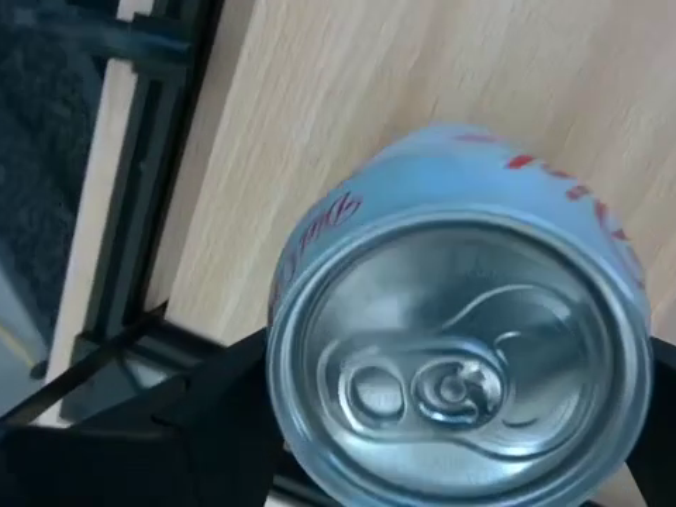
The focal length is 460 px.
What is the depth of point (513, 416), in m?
0.074
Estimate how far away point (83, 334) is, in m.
0.243
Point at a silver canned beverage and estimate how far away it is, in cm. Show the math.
Pixel: (461, 351)
Edge pixels: (268, 316), (648, 316)
Apparent size = 648 − 268 = 380 px
Physical size ≈ 5.9 cm
Distance = focal length × physical size ÷ apparent size = 460 × 5.9 ÷ 380 = 7.1 cm
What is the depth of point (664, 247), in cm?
16.0
